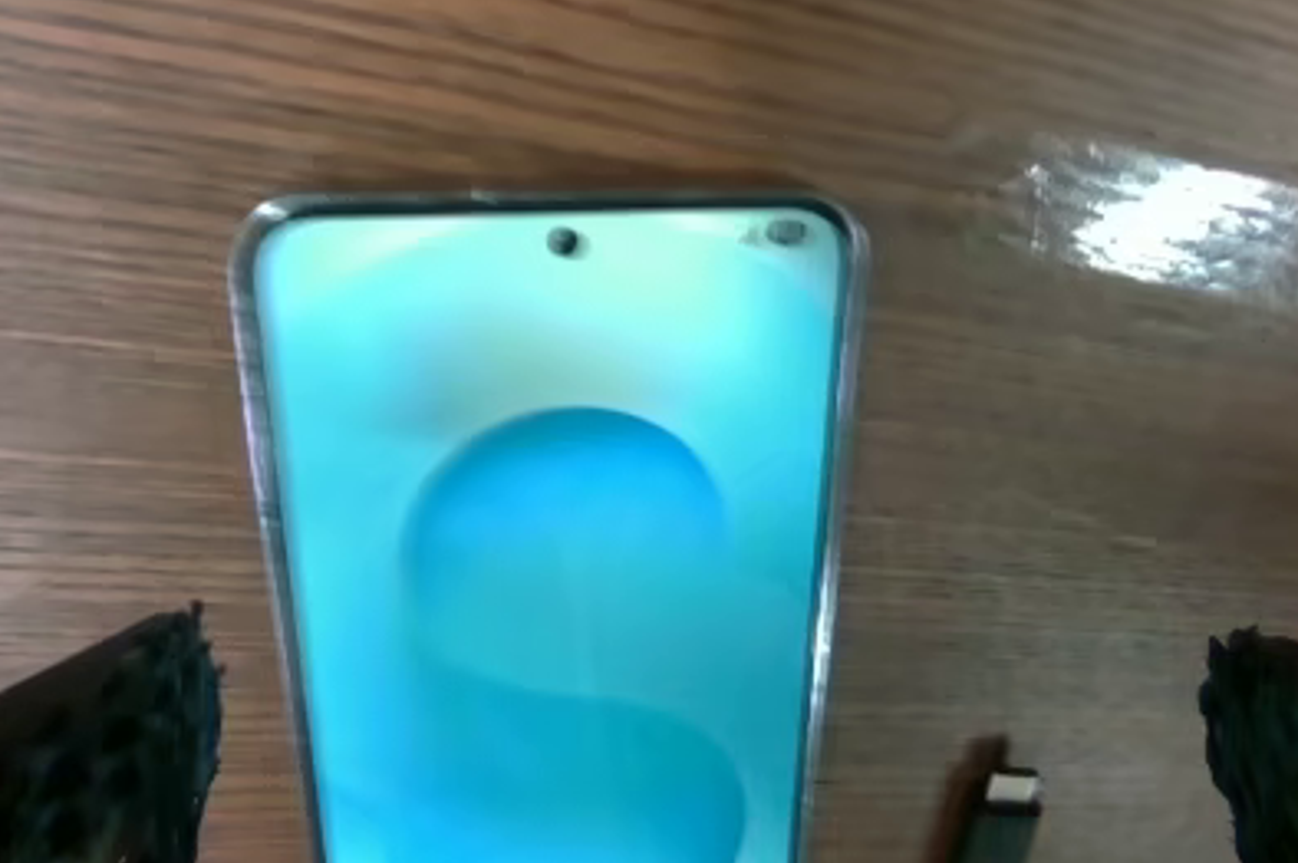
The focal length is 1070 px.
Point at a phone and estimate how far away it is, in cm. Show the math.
Position in the image: (548, 370)
Endpoints: (268, 545), (831, 545)
Size in pixels = 831 - 268 = 563 px
Real size ≈ 7.1 cm
Depth = focal length × real size / size in pixels = 1070 × 7.1 / 563 = 13.5 cm
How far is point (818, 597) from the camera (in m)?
0.148
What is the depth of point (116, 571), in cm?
12.9
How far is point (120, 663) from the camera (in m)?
0.081
